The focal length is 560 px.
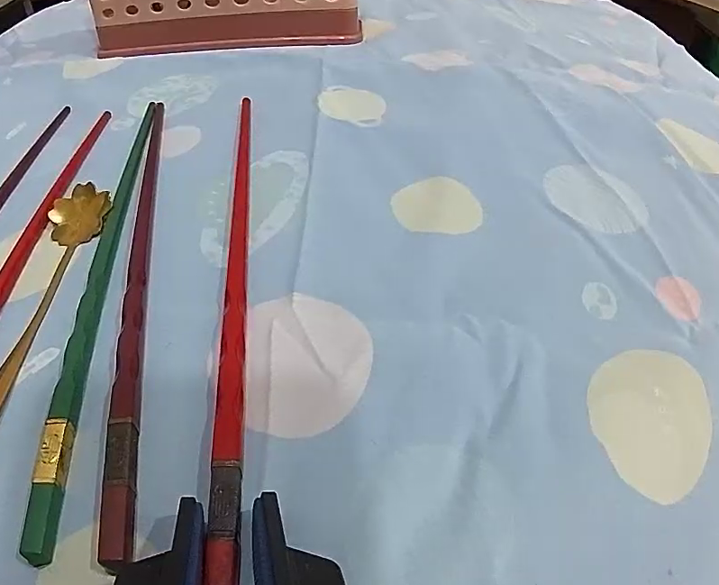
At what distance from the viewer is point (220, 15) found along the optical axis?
0.328m

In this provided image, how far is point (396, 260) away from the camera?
183 millimetres

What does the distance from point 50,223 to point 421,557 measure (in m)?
0.187

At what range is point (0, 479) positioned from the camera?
12.0cm

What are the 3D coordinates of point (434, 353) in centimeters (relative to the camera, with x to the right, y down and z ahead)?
(2.1, 1.7, 15.5)

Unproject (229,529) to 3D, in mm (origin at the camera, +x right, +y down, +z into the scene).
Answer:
(-28, 52, 113)

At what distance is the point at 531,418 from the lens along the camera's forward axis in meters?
0.141

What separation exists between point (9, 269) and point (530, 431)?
0.182 metres

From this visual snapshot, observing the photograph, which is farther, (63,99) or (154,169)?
(63,99)

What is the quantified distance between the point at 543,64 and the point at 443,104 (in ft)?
0.358

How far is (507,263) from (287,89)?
0.513 feet

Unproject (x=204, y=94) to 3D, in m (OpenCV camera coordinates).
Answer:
(-0.077, -0.108, 0.277)

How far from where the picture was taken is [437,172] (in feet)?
0.725

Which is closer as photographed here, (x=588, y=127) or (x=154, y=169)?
(x=154, y=169)

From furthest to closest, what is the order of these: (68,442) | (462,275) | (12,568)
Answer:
(462,275), (68,442), (12,568)

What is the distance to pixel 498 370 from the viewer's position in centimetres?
15.2

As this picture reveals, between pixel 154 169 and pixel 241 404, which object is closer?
pixel 241 404

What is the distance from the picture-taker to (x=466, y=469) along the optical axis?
13.0 centimetres

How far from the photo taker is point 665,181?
23.0 cm

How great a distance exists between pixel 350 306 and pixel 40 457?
98 millimetres

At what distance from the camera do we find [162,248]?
0.615ft

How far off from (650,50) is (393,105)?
0.292 m

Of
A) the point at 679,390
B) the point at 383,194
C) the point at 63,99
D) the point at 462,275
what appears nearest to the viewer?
the point at 679,390
